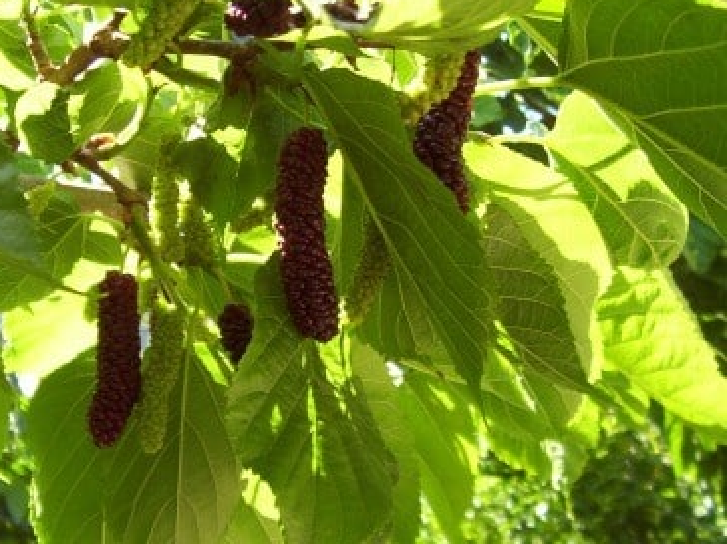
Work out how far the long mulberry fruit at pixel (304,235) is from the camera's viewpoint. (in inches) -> roughly 29.3 inches
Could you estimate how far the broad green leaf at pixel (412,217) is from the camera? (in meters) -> roughly 0.750 meters
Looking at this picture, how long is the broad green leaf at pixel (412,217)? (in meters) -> roughly 0.120 meters
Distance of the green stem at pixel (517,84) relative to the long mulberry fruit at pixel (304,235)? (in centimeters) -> roughly 11.6 centimeters
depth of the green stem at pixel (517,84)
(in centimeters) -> roughly 80.5 centimeters
